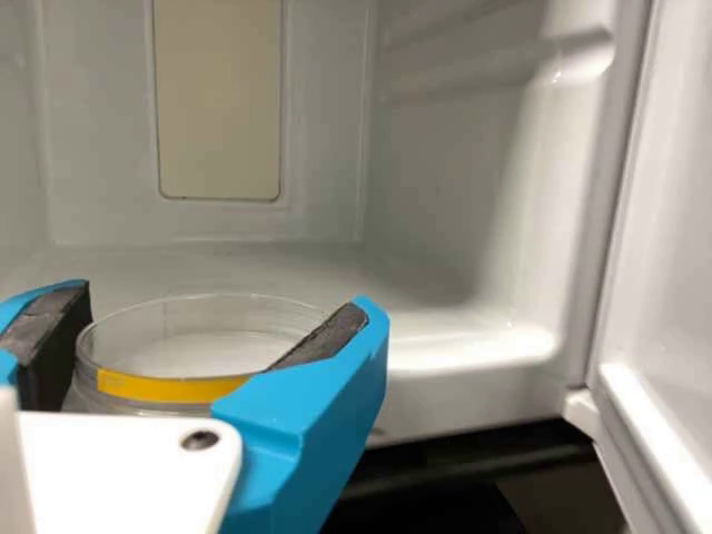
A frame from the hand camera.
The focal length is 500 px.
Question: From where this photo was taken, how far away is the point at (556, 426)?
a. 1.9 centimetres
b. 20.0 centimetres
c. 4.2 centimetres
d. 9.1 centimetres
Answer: b. 20.0 centimetres

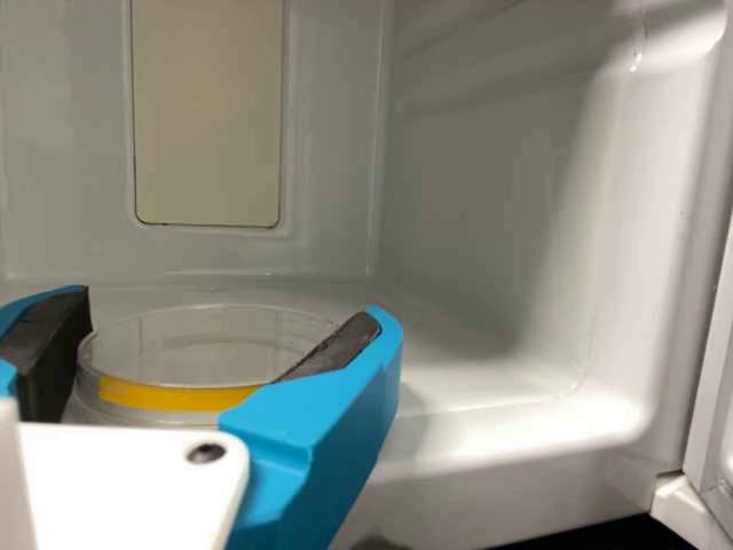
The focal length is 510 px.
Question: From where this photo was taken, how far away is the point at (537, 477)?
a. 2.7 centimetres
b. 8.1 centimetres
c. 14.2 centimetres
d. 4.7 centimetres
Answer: c. 14.2 centimetres

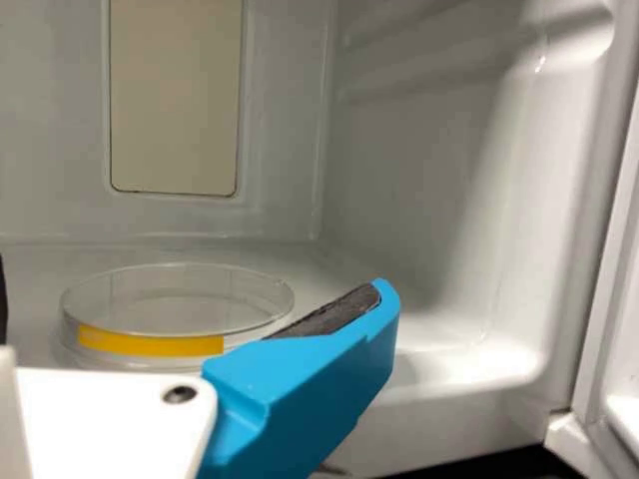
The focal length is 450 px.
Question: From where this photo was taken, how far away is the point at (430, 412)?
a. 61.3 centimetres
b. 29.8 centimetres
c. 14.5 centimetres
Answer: c. 14.5 centimetres

